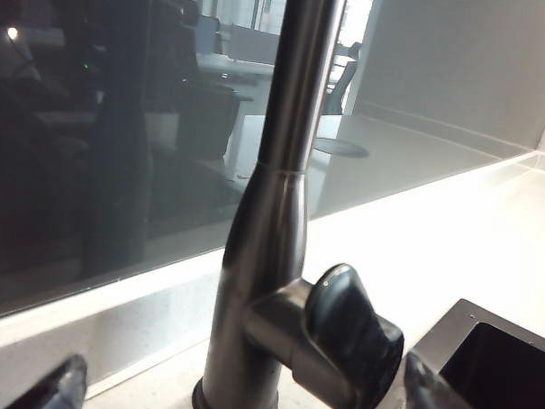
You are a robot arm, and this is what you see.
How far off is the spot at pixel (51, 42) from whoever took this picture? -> 173 mm
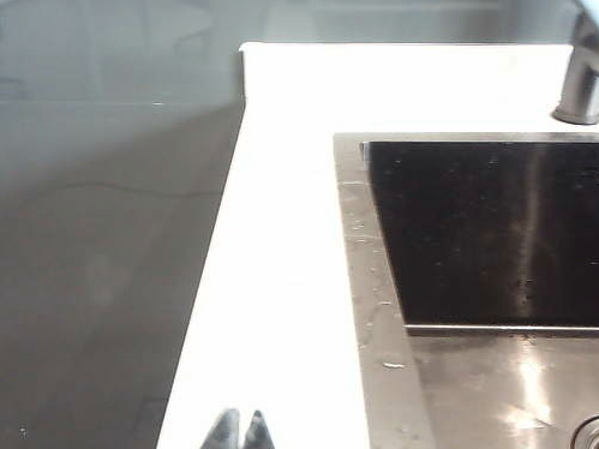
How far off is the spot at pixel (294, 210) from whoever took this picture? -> 368 mm
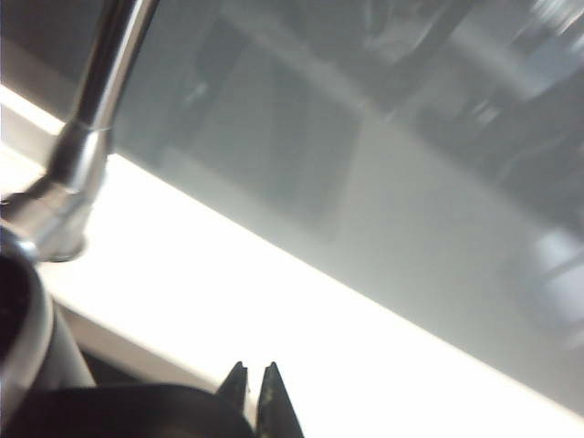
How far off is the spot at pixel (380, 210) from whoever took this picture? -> 363 mm
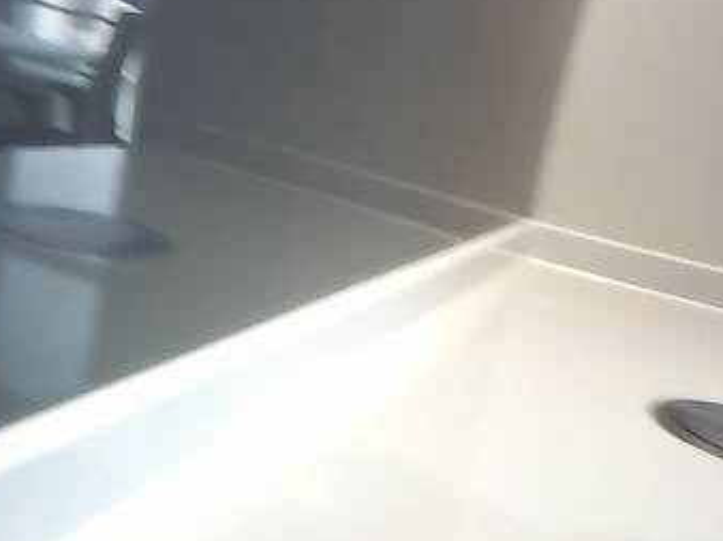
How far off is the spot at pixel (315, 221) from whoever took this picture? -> 629 mm
